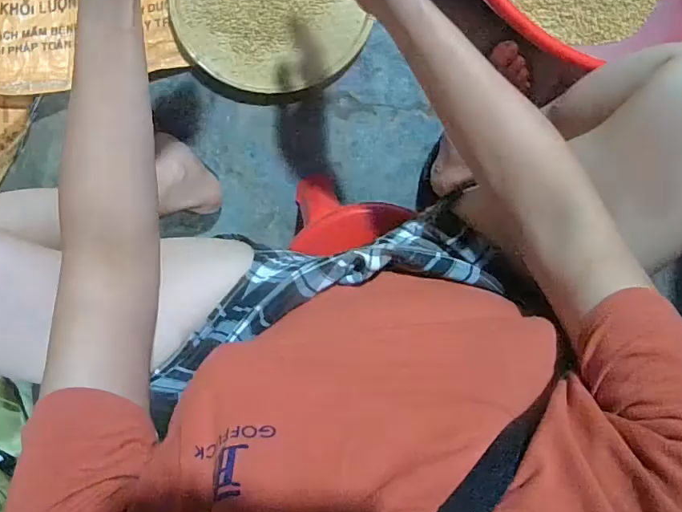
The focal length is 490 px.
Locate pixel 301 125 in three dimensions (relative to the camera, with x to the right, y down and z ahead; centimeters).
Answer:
(-5.1, -16.9, 62.5)

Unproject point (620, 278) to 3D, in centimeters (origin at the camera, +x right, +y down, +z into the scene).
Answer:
(16.2, 1.9, 25.4)

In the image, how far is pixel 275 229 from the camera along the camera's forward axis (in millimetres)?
661

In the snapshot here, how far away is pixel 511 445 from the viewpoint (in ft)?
0.738

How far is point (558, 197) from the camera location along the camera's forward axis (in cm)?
29.9

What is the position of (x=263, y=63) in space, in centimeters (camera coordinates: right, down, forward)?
(-9.8, -24.3, 58.8)

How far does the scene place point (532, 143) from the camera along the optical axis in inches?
12.25

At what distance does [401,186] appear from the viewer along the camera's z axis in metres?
0.654

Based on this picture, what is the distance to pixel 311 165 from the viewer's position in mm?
640

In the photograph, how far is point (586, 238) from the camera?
283 mm

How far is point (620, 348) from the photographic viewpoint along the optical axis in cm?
21.9

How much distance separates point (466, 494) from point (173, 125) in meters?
0.577

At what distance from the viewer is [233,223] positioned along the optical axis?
66.1 centimetres

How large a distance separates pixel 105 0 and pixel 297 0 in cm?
36.2
